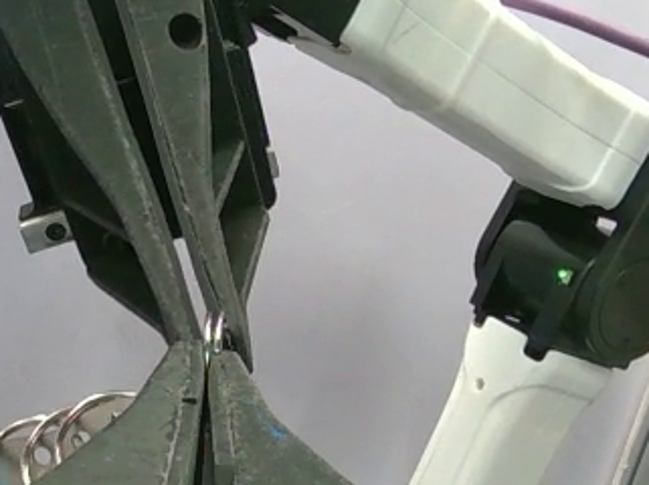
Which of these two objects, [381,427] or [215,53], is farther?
[381,427]

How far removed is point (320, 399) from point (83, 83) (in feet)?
1.986

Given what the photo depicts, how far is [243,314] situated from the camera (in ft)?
0.581

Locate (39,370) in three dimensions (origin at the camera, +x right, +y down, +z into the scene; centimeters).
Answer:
(-26.9, 12.2, 71.9)

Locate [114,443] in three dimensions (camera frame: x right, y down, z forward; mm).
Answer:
(-25, 24, 92)

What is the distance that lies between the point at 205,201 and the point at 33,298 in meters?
0.585

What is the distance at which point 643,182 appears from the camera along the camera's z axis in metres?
0.396

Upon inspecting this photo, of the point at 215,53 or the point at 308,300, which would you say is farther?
the point at 308,300

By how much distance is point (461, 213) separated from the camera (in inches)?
28.52

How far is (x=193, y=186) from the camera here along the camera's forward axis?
0.573 ft

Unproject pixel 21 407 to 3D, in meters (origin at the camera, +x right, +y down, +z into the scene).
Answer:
(-0.291, 0.158, 0.726)

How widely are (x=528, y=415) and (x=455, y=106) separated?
173 mm

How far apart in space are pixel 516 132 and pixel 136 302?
0.229 m

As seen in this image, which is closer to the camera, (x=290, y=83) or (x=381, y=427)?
(x=290, y=83)

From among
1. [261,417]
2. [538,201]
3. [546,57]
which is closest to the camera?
[261,417]

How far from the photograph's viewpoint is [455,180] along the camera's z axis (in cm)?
71.8

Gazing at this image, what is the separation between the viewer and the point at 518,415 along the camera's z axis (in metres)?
0.428

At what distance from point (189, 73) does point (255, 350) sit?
0.574 m

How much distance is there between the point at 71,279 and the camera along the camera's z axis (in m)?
0.703

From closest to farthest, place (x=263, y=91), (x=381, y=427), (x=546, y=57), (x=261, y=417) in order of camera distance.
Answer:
(x=261, y=417) → (x=546, y=57) → (x=263, y=91) → (x=381, y=427)

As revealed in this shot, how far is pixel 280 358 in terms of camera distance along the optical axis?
29.17 inches

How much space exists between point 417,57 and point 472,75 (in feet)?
0.102

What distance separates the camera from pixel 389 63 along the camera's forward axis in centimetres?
33.0
